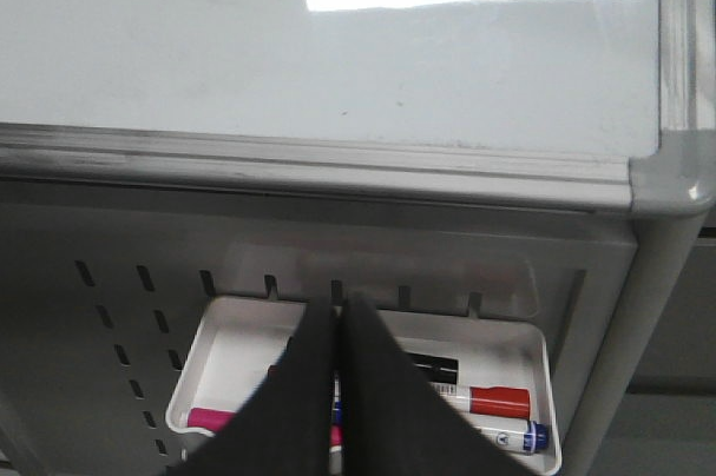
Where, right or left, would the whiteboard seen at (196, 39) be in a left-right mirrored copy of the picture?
Right

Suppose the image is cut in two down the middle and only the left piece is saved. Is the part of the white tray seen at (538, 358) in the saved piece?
No

